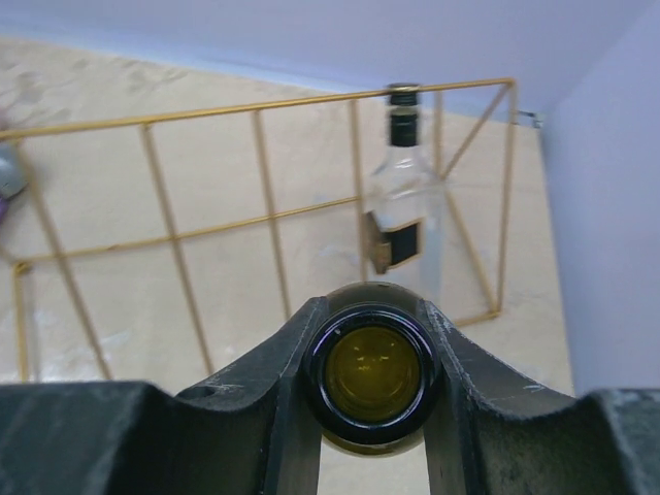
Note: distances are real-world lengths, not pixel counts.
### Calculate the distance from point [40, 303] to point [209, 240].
0.18 metres

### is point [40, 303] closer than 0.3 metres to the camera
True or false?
false

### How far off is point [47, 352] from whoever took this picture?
0.48 metres

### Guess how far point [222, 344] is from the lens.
0.50 metres

